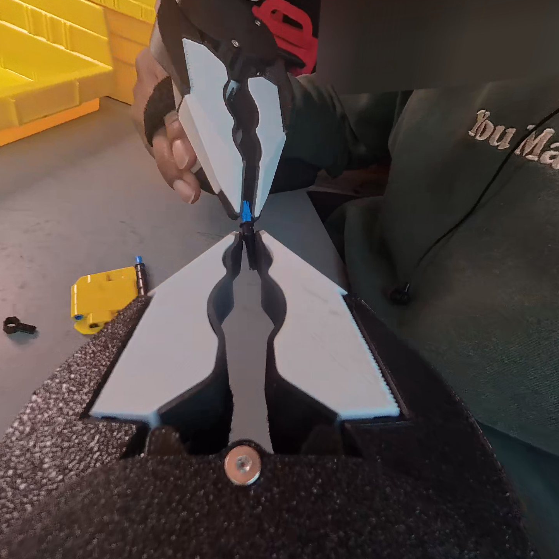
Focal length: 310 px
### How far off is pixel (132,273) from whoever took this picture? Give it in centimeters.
Roughly 21.1 cm.

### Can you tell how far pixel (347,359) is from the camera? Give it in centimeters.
It's 7.8 cm away.

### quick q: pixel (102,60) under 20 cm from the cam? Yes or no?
No.

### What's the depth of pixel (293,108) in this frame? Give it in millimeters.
Approximately 332 mm.

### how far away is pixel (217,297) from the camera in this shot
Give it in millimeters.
Close to 96 mm.

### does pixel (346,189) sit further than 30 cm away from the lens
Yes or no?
Yes.

